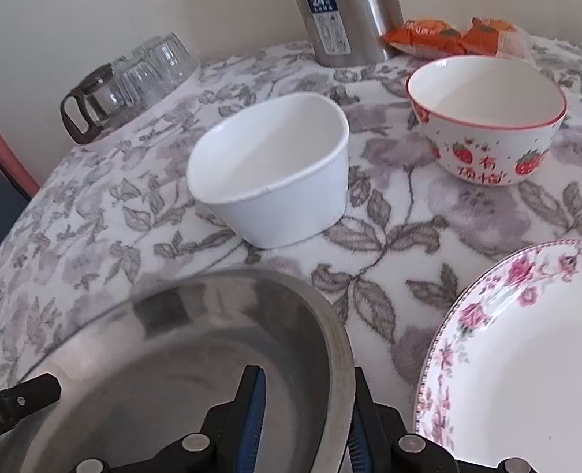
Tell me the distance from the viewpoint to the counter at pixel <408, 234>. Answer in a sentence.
Relative to the camera, the counter at pixel <408, 234> sits at a depth of 8.5 in.
